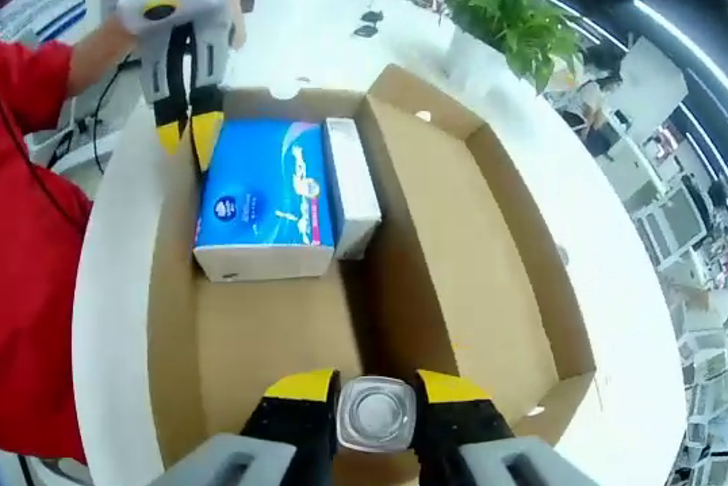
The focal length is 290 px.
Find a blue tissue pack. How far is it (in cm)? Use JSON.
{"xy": [264, 219], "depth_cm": 18.4}
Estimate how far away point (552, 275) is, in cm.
22.9
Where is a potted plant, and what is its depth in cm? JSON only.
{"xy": [508, 23], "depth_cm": 38.0}
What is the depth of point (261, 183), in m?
0.198
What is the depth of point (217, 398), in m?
0.165
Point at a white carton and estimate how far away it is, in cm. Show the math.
Location: (357, 217)
Edges: (331, 189), (373, 185)
Span in pixels = √((373 - 331)² + (189 - 185)²) = 42 px
Physical span ≈ 3.2 cm
Depth = focal length · physical span / span in pixels = 290 · 3.2 / 42 = 22.1 cm
